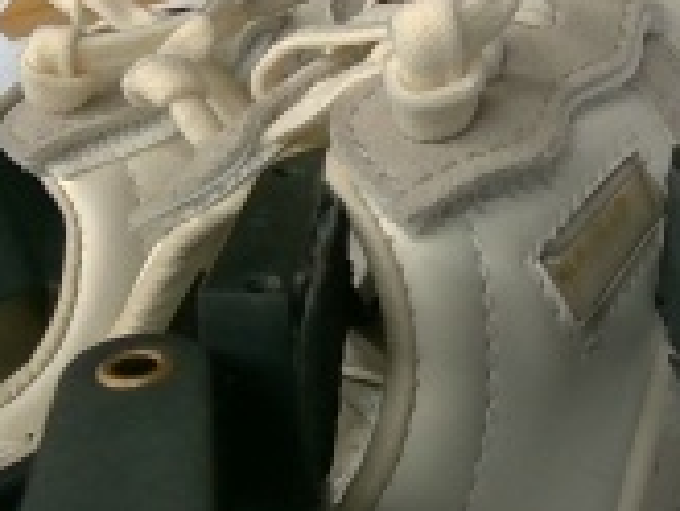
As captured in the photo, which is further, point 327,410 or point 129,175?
point 129,175

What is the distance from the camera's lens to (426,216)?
8.8 cm

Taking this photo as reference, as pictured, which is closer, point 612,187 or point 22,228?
point 612,187

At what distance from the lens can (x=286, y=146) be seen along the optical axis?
0.384 ft

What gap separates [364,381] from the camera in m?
0.096

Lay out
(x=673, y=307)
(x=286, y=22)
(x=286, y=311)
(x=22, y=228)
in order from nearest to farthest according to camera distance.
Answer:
(x=286, y=311) < (x=673, y=307) < (x=22, y=228) < (x=286, y=22)

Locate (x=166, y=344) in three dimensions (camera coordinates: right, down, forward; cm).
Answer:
(-1.4, 0.7, 7.5)

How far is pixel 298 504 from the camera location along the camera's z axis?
0.252 feet

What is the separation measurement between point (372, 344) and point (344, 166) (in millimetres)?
19

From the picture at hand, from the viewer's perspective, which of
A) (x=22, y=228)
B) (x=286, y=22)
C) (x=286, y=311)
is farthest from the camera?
(x=286, y=22)

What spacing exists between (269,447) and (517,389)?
26 mm

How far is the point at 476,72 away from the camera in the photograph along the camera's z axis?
92 millimetres

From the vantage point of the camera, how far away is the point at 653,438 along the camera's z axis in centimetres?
9.5

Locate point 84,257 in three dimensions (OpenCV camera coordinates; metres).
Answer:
(-0.037, 0.000, 0.137)

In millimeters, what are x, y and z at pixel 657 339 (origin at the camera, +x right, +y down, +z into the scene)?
(35, 9, 97)

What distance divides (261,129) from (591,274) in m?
0.051

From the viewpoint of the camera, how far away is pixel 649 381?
9.5cm

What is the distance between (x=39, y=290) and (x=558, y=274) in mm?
84

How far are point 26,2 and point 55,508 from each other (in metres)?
0.346

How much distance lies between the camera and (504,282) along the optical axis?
0.290 ft

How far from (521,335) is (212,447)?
0.036m

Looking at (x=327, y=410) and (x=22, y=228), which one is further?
(x=22, y=228)

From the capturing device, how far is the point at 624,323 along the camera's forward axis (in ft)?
0.310
